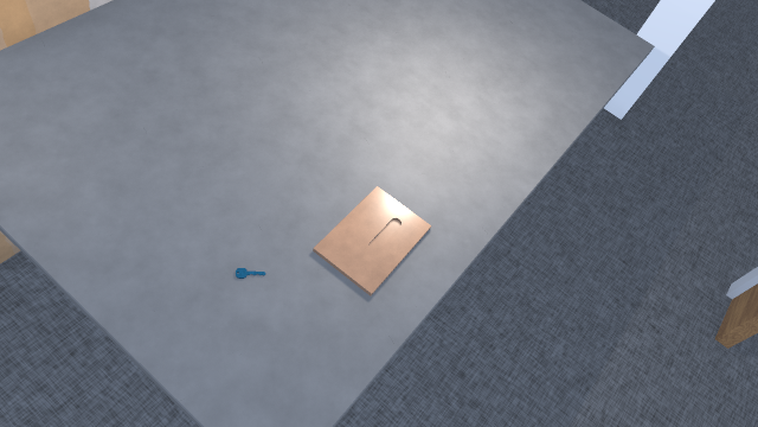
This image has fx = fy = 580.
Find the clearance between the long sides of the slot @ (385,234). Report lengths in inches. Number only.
0.8

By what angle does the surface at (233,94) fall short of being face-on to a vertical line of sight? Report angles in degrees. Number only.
0

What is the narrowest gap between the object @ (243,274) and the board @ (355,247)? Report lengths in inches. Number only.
3.8

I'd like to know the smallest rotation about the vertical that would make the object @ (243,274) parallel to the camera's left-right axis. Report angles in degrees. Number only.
4

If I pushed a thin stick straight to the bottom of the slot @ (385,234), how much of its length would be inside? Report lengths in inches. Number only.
0.2

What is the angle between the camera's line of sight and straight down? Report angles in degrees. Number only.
35

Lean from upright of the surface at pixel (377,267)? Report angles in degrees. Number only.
90

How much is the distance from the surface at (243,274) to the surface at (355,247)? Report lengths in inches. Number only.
8.2

